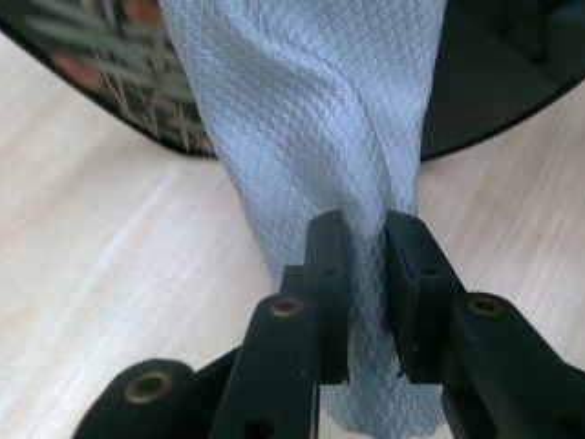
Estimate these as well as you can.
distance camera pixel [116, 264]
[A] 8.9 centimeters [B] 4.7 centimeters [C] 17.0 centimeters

[C] 17.0 centimeters

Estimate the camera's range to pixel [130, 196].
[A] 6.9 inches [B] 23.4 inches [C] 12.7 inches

[A] 6.9 inches

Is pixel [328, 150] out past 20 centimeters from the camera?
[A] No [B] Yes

[A] No

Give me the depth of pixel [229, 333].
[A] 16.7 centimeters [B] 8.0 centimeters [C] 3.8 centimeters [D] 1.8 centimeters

[A] 16.7 centimeters

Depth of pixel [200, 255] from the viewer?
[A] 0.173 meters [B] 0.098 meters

[A] 0.173 meters

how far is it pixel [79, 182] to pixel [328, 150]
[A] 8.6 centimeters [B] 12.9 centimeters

[B] 12.9 centimeters

